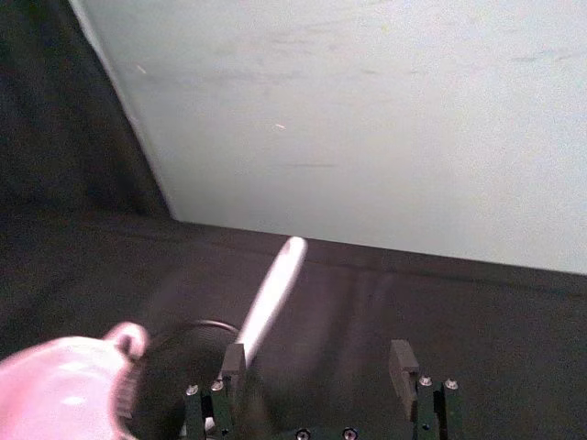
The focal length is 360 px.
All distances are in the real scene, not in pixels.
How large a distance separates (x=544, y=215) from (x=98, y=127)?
979 millimetres

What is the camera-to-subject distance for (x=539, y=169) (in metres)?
0.615

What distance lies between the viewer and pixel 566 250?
2.252ft

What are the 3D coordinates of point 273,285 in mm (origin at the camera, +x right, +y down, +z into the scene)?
(-10, 35, 197)

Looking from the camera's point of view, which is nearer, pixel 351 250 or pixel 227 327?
pixel 227 327

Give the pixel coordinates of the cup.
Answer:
[64,390]

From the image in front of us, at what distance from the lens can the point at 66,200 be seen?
88.9 centimetres

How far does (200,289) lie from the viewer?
443mm

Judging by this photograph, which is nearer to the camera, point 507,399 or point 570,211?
point 507,399

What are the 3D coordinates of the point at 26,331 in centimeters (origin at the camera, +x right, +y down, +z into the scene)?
(-32.3, 13.5, 43.3)

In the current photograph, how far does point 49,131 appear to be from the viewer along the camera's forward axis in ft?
2.687

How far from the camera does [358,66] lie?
62.6 centimetres

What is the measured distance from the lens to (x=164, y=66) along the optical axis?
78.2cm

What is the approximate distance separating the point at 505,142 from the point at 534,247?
239 mm

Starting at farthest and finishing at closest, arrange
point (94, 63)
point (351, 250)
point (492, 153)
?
1. point (94, 63)
2. point (492, 153)
3. point (351, 250)

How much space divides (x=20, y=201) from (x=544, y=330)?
964mm

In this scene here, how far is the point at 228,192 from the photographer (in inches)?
36.73

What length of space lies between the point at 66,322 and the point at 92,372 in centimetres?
16.3
